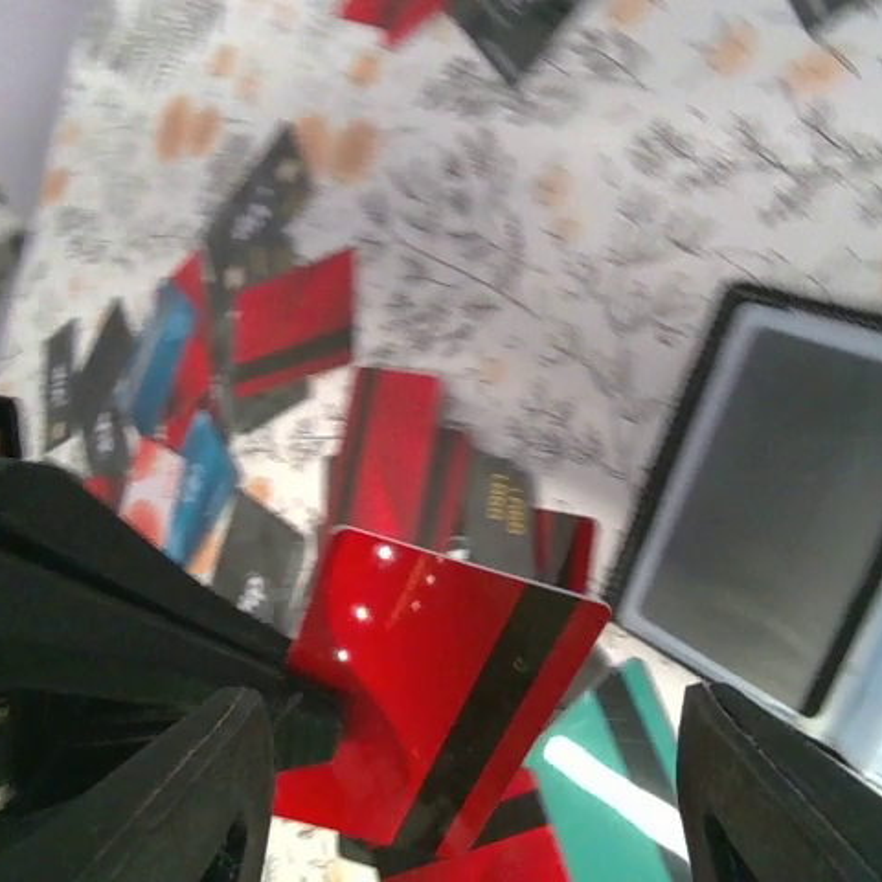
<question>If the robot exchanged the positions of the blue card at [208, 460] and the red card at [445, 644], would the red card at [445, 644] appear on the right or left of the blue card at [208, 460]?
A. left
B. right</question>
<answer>A.</answer>
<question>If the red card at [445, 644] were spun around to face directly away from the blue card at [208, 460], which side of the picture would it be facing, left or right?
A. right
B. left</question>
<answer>A.</answer>
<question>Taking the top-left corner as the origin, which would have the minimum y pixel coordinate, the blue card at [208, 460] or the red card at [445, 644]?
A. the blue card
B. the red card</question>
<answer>A.</answer>
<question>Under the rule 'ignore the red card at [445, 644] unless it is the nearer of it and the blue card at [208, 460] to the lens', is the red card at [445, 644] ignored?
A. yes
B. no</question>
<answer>B.</answer>
